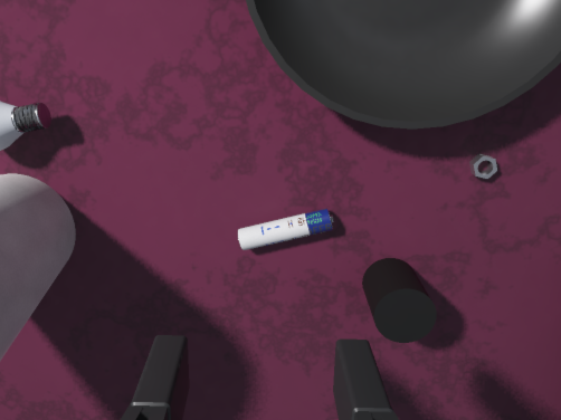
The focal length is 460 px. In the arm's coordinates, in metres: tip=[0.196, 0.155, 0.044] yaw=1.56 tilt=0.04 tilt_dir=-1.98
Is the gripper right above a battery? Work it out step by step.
Battery: at (285, 229)
Going straight down, the gripper lands at: (268, 242)
Gap right in the picture: about 0.008 m
Gap up in the picture: about 0.007 m
Picture right, in the arm's axes = (cos(yaw), sin(yaw)) = (cos(1.56), sin(1.56)) = (0.011, 1.000)
Picture up, in the arm's axes = (-sin(yaw), cos(yaw)) = (-1.000, 0.011)
Move = gap right * picture right + gap up * picture up = 0.008 * (0.011, 1.000) + 0.007 * (-1.000, 0.011) = (-0.007, 0.008) m
New position = tip + move = (0.196, 0.155) + (-0.007, 0.008) = (0.189, 0.163) m
Length of the move = sqrt((-0.007)^2 + 0.008^2) = 0.011 m
Lined up (within 0.02 m)? 0.011 < 0.02, so yes
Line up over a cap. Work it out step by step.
Cap: at (398, 301)
Going straight down, the gripper lands at: (268, 242)
Gap right in the picture: about 0.056 m
Gap up in the picture: about -0.016 m
Picture right, in the arm's axes = (cos(yaw), sin(yaw)) = (cos(1.56), sin(1.56)) = (0.011, 1.000)
Picture up, in the arm's axes = (-sin(yaw), cos(yaw)) = (-1.000, 0.011)
Move = gap right * picture right + gap up * picture up = 0.056 * (0.011, 1.000) + (-0.016) * (-1.000, 0.011) = (0.017, 0.056) m
New position = tip + move = (0.196, 0.155) + (0.017, 0.056) = (0.213, 0.211) m
Length of the move = sqrt(0.017^2 + 0.056^2) = 0.059 m
Lined up already (within 0.02 m)? 0.059 >= 0.02, so no
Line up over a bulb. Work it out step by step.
Bulb: at (0, 123)
Going straight down, the gripper lands at: (268, 242)
Gap right in the picture: about -0.117 m
Gap up in the picture: about 0.057 m
Picture right, in the arm's axes = (cos(yaw), sin(yaw)) = (cos(1.56), sin(1.56)) = (0.011, 1.000)
Picture up, in the arm's axes = (-sin(yaw), cos(yaw)) = (-1.000, 0.011)
Move = gap right * picture right + gap up * picture up = -0.117 * (0.011, 1.000) + 0.057 * (-1.000, 0.011) = (-0.058, -0.116) m
New position = tip + move = (0.196, 0.155) + (-0.058, -0.116) = (0.138, 0.039) m
Length of the move = sqrt((-0.058)^2 + (-0.116)^2) = 0.130 m
Lined up already (within 0.02 m)? 0.130 >= 0.02, so no
